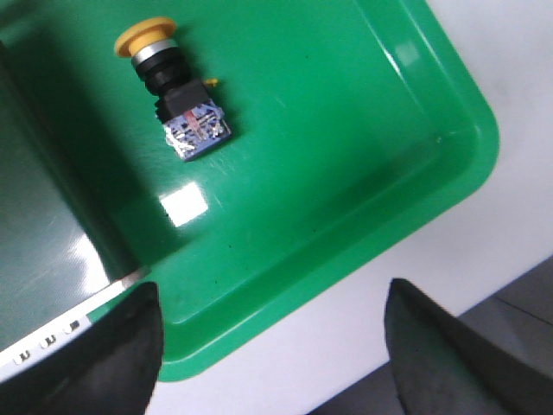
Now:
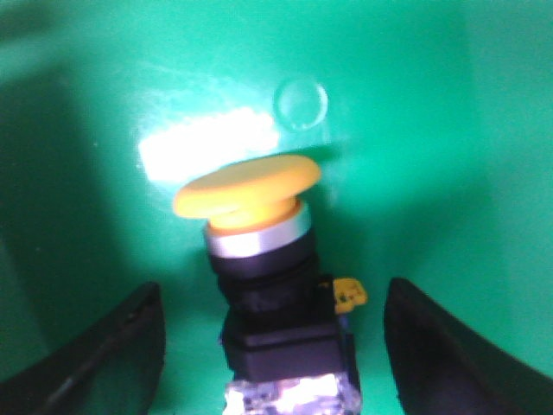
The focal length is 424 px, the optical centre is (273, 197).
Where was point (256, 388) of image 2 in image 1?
[176, 121]
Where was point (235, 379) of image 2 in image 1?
[164, 122]
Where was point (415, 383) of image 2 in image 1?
on the gripper
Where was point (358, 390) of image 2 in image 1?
[223, 111]
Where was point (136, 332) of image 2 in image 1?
on the gripper
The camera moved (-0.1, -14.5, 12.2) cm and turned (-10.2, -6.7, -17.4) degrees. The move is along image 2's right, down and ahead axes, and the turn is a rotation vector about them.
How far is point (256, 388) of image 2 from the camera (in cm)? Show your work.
Match in image 1: (176, 121)
Lens distortion: small
Corrected for the turn = (176, 121) rotated by (10.2, 6.7, 17.4) degrees = (262, 23)
Disparity in y = 23 - 388 = -365 px
Pixels from centre = 23 - 197 = -174 px
Depth = (focal length · move down - pixels from centre · move ahead) / disparity = (424 · (-14.5) - (-174) · 12.2) / (-365) = (-6148 - (-2122.8)) / (-365) = -4025.2 / (-365) = 11.0 cm
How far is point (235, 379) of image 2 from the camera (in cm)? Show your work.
Match in image 1: (164, 122)
Lens distortion: small
Corrected for the turn = (164, 122) rotated by (10.2, 6.7, 17.4) degrees = (250, 21)
Disparity in y = 21 - 379 = -358 px
Pixels from centre = 21 - 197 = -176 px
Depth = (focal length · move down - pixels from centre · move ahead) / disparity = (424 · (-14.5) - (-176) · 12.2) / (-358) = (-6148 - (-2147.2)) / (-358) = -4000.8 / (-358) = 11.2 cm
